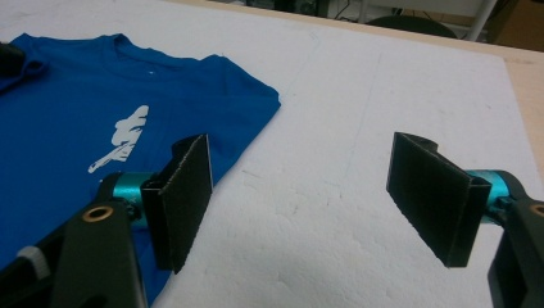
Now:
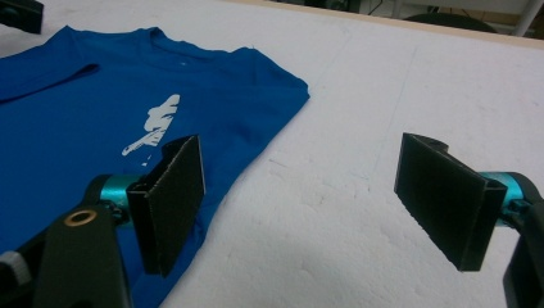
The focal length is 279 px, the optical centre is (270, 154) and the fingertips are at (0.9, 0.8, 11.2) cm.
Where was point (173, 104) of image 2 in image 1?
[142, 116]
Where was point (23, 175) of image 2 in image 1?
out of view
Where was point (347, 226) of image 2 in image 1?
[320, 234]
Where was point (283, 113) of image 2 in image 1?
[255, 122]
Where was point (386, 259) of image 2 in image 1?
[359, 265]
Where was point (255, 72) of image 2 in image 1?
[226, 81]
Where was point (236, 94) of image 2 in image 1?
[207, 104]
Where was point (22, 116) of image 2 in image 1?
out of view
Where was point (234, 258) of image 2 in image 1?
[210, 275]
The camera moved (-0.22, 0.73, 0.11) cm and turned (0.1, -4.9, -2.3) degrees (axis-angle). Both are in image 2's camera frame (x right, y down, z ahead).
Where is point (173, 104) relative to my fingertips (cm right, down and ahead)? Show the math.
Same point in image 1: (142, 116)
Lens distortion: small
Without the rotation = (142, 116) rotated by (-0.1, 4.9, 2.3) degrees = (171, 113)
Shift in y = 113 − 104 = 9 px, too small to triangulate
Depth by eye ≈ 23.6 cm
Right of the camera = (x − centre x) × depth ÷ focal length = (173 − 270) × 23.6 ÷ 279 = -8.2 cm
Down from the camera = (y − centre y) × depth ÷ focal length = (104 − 154) × 23.6 ÷ 279 = -4.2 cm
From the fingertips = (right, down, depth) − fingertips = (-8.2, -4.2, 23.6) − (0.9, 0.8, 11.2) = (-9.1, -5.0, 12.4) cm
If I closed now, would that point be between the fingertips? no
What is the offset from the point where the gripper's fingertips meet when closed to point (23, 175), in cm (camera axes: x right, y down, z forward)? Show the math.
Same point in image 1: out of view, so can't triangulate
Depth by eye ≈ 18.7 cm
Right of the camera = (x − centre x) × depth ÷ focal length = (23 − 270) × 18.7 ÷ 279 = -16.6 cm
Down from the camera = (y − centre y) × depth ÷ focal length = (175 − 154) × 18.7 ÷ 279 = 1.4 cm
From the fingertips = (right, down, depth) − fingertips = (-16.6, 1.4, 18.7) − (0.9, 0.8, 11.2) = (-17.5, 0.6, 7.5) cm
If I closed now, would that point be between the fingertips? no
